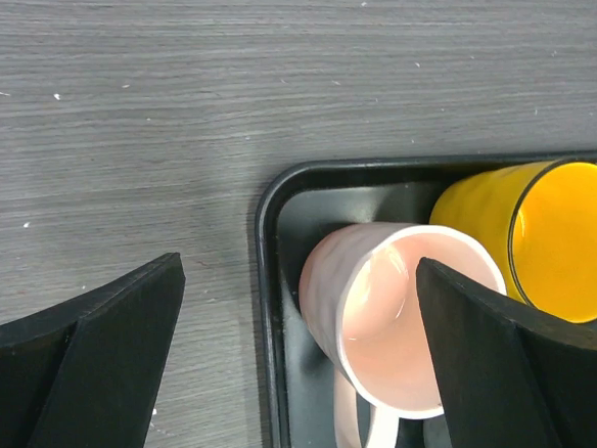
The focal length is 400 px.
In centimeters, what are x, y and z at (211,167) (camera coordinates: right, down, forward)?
(-5.2, -3.4, 24.1)

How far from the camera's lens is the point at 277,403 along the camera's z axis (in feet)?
0.759

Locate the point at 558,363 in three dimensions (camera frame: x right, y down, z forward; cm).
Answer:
(4.4, 2.4, 6.6)

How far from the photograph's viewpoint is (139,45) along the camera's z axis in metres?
0.230

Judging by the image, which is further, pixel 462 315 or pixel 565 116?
pixel 565 116

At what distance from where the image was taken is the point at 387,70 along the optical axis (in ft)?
0.872

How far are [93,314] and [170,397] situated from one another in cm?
17.6

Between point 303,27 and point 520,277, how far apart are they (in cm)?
21.1

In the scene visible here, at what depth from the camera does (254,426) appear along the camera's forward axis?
253 millimetres

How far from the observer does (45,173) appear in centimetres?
22.1

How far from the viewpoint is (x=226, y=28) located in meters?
0.241

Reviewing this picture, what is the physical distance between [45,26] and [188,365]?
0.684 ft

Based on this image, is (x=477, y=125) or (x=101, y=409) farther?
(x=477, y=125)

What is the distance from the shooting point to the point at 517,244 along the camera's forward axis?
0.882ft

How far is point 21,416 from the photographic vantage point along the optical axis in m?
0.066

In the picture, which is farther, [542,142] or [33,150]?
[542,142]

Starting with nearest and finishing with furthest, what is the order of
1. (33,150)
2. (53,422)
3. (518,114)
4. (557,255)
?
(53,422) → (33,150) → (557,255) → (518,114)

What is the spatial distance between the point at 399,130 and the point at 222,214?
5.13 inches

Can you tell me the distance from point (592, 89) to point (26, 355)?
0.387 m

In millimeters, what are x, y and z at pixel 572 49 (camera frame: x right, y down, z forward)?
(212, -134, 300)

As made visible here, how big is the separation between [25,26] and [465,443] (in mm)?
277

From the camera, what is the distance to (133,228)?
233 millimetres

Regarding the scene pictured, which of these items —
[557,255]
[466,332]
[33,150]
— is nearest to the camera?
[466,332]
